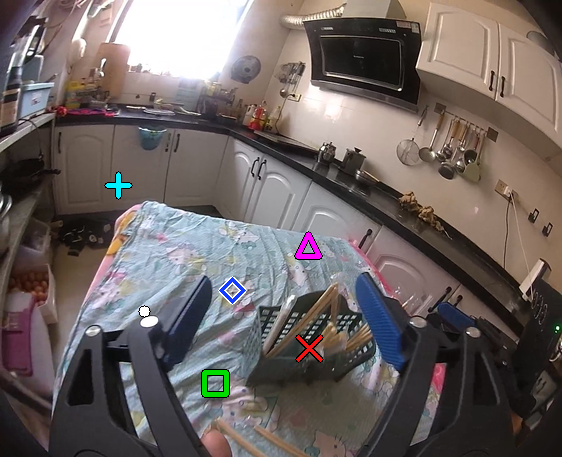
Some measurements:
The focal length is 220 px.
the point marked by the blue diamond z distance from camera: 0.430 metres
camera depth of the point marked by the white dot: 0.295 metres
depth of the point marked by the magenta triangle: 0.692 metres
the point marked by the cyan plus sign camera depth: 1.095 metres
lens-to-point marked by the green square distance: 0.245 metres
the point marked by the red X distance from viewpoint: 0.244 metres
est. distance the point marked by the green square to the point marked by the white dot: 0.169 metres
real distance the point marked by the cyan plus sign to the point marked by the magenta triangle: 1.250 metres
